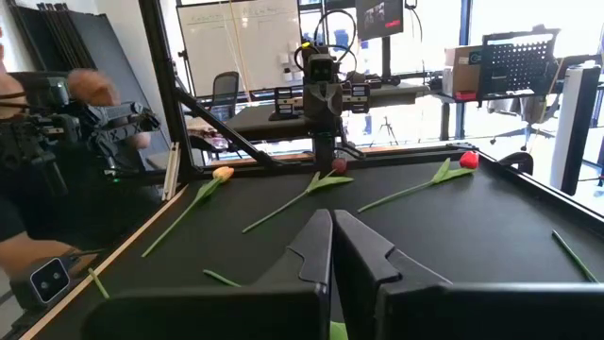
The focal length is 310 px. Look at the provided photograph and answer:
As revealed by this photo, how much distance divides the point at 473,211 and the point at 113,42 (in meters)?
4.041

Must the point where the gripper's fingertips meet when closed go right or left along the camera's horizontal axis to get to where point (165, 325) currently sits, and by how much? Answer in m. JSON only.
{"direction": "left", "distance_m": 0.027}

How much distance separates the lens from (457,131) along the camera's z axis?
11.804 feet

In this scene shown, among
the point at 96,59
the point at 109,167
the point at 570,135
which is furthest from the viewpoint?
the point at 96,59

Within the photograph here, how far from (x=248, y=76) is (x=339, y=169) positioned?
10.128ft

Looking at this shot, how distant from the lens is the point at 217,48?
11.315 ft

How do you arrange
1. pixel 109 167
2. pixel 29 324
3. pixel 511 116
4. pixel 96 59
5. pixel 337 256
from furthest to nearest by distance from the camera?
pixel 511 116 → pixel 96 59 → pixel 109 167 → pixel 29 324 → pixel 337 256

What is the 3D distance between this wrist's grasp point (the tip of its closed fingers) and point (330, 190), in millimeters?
555

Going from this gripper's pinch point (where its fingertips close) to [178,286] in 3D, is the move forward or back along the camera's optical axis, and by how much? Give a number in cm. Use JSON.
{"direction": "forward", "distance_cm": 29.3}

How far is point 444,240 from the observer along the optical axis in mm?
444

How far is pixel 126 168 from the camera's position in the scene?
86.4cm

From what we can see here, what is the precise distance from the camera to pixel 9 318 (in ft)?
1.249

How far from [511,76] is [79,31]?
12.572 feet

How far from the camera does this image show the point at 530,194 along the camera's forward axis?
0.550 meters

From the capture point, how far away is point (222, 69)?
11.463 feet

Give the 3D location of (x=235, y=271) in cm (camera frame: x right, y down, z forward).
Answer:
(-9.9, 13.8, 42.1)

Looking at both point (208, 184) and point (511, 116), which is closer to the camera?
point (208, 184)

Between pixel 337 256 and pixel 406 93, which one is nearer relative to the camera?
pixel 337 256

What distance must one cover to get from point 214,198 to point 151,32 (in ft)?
1.338

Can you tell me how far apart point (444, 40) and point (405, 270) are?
376.5 cm

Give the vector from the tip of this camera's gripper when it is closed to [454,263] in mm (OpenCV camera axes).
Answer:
(177, 101, 282)

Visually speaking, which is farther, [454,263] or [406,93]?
[406,93]

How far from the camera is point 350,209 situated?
56.9 centimetres

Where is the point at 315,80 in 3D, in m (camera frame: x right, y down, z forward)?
(0.016, -0.175, 0.598)

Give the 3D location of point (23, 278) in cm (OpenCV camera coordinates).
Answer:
(-34.4, 12.9, 36.8)

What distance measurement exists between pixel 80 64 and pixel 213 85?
1267mm

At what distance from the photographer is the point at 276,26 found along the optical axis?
11.242 ft
